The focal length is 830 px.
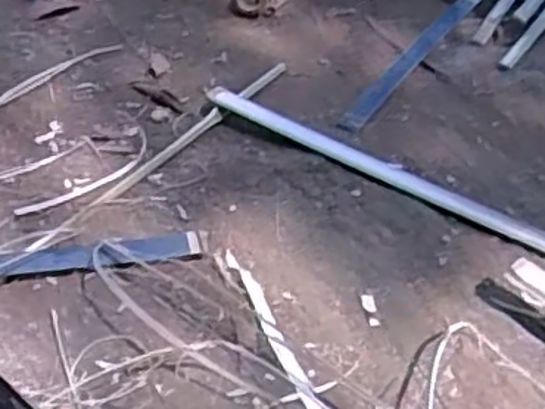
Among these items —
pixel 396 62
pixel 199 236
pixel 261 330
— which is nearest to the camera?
pixel 261 330

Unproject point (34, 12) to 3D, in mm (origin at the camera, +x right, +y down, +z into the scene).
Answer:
(-409, -332, 1397)

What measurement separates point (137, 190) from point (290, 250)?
220 millimetres

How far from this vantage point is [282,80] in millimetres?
1332

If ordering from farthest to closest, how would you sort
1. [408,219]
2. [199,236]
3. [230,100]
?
1. [230,100]
2. [408,219]
3. [199,236]

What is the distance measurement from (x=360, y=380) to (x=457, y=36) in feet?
2.818

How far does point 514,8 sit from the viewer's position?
163.5 cm

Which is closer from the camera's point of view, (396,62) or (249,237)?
(249,237)

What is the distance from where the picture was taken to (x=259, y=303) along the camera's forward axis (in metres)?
0.920

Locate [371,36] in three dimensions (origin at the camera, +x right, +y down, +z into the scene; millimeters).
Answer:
(179, -307, 1530)

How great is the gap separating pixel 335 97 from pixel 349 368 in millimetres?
546

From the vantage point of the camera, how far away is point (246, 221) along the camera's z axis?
1.012 metres

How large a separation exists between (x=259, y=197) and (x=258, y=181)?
0.111 ft

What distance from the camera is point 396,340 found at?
902mm

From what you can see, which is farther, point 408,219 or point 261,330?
point 408,219

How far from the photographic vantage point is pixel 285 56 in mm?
1398

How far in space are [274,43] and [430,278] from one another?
0.606 metres

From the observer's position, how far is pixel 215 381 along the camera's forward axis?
0.804 m

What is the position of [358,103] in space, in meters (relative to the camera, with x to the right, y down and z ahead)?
(0.131, -0.155, 1.291)

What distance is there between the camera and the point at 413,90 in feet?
4.429

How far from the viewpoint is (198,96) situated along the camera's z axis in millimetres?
1245

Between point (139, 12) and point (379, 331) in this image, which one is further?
point (139, 12)

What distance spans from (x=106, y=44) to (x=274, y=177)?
437 millimetres
